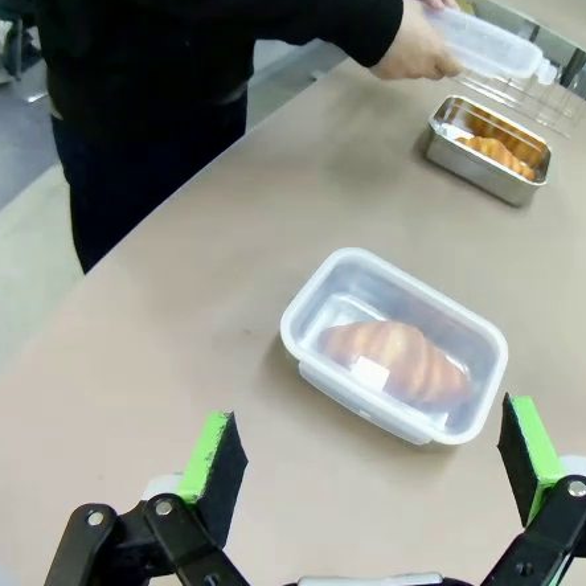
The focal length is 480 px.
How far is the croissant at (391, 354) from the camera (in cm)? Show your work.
True size ≈ 13.5 cm
Endpoints: (343, 325), (464, 398)
Apparent size = √((464 − 343)² + (398 − 325)²) = 141 px
Depth = focal length × true size ÷ apparent size = 480 × 13.5 ÷ 141 = 46.0 cm
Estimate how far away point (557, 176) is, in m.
0.742
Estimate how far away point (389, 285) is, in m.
0.463
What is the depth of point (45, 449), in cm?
33.0
